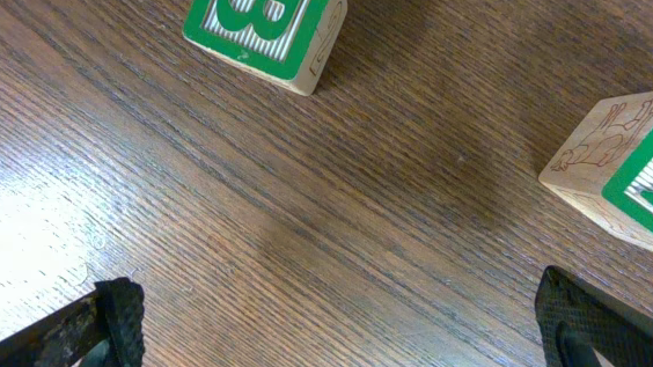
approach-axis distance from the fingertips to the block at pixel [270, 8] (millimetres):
24
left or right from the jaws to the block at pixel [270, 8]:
left
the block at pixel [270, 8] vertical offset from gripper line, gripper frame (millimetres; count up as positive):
+66
